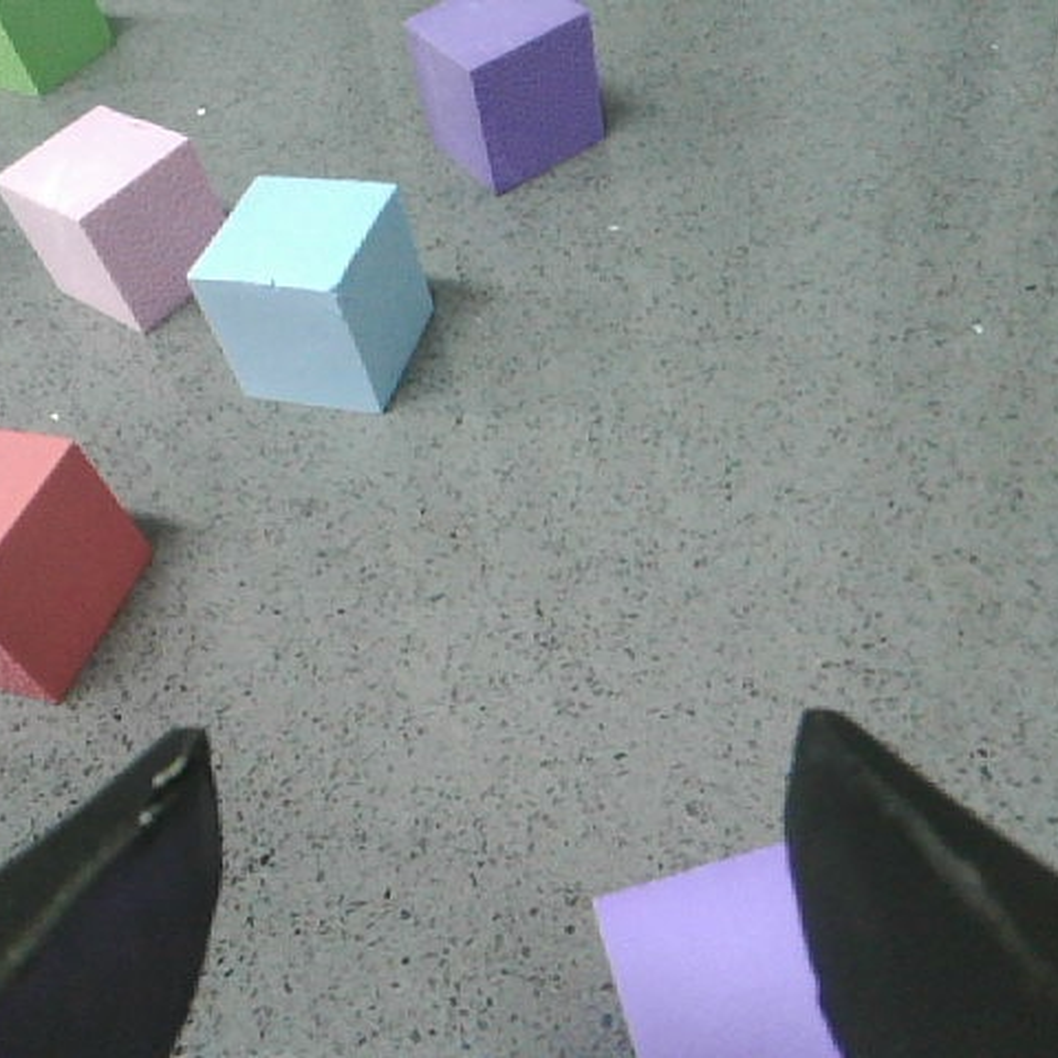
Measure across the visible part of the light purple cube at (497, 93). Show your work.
Real size ~ 8.0 cm
Opposite edges: (424, 104), (598, 78)
Apparent size = sqrt((598 - 424)**2 + (104 - 78)**2) = 176 px
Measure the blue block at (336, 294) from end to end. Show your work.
Real size ~ 9.3 cm
Opposite edges: (191, 286), (431, 300)
Apparent size = sqrt((431 - 191)**2 + (300 - 286)**2) = 240 px
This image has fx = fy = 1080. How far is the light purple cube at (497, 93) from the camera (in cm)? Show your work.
Distance = focal length * real size / apparent size = 1080 * 8.0 / 176 = 49.1 cm
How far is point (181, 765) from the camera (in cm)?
10.3
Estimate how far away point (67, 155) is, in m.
0.45
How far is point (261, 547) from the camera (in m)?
0.38
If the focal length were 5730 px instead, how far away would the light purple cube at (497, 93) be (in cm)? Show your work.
Distance = focal length * real size / apparent size = 5730 * 8.0 / 176 = 260.5 cm
